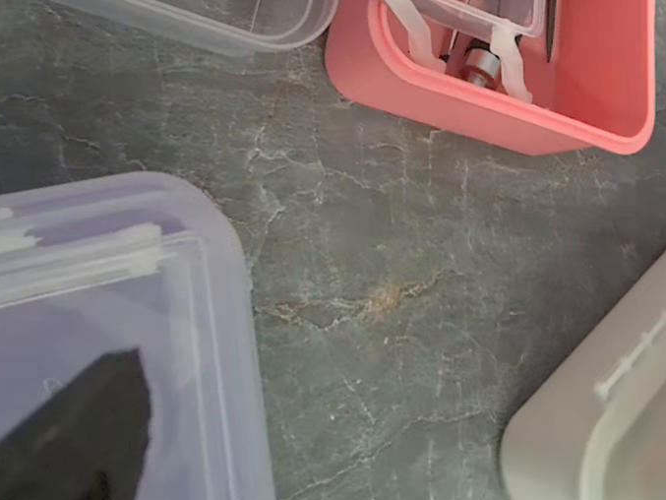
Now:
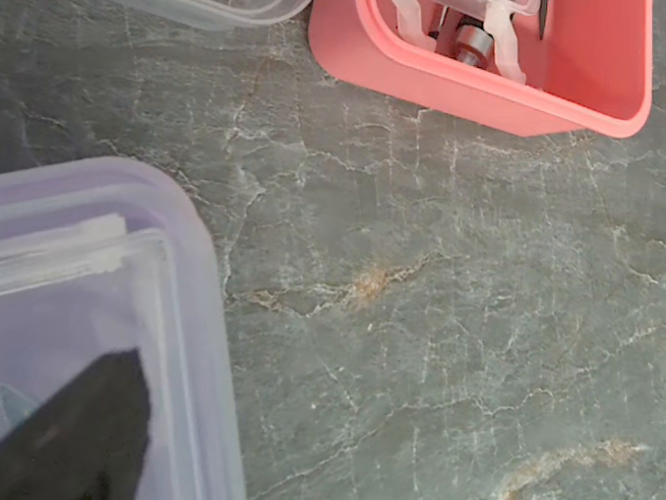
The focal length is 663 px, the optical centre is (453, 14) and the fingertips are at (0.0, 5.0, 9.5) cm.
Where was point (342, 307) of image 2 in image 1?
[359, 321]
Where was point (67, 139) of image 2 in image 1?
[100, 160]
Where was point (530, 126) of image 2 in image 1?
[539, 145]
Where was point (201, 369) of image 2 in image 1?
[231, 372]
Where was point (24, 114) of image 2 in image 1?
[61, 137]
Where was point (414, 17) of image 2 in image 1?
[425, 40]
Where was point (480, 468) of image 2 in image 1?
[494, 480]
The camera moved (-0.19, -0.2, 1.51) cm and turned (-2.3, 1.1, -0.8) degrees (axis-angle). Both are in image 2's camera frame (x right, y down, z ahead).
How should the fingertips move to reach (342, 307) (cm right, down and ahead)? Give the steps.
Match in image 1: (359, 321)
Lens distortion: small, but non-square pixels can throw off triangulation
Depth ≈ 27.9 cm
Right of the camera ≈ -4.7 cm
Down from the camera ≈ 11.5 cm
From the fingertips = (right, down, depth) − fingertips = (-4.7, 11.5, 27.9) − (0.0, 5.0, 9.5) = (-4.7, 6.5, 18.4) cm
Would the fingertips close on that exact spot? no
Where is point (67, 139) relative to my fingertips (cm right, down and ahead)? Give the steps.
Match in image 1: (100, 160)
Lens distortion: small
With the camera's turn undone = (100, 160) rotated by (2.3, -1.1, 0.8) degrees = (85, 129)
Disparity in x = 85 − 67 = 18 px
Pixels from centre = 85 − 453 = -368 px
Depth = (focal length × move right − pixels from centre × move ahead) ÷ disparity = (663 × (-0.19) − (-368) × 1.51) ÷ 18 = (-125.97 − (-555.68)) ÷ 18 = 429.71 ÷ 18 = 23.9 cm
Right of the camera ≈ -14.0 cm
Down from the camera ≈ 4.2 cm
From the fingertips = (right, down, depth) − fingertips = (-14.0, 4.2, 23.9) − (0.0, 5.0, 9.5) = (-14.0, -0.8, 14.4) cm
Would the fingertips close on that exact spot? no
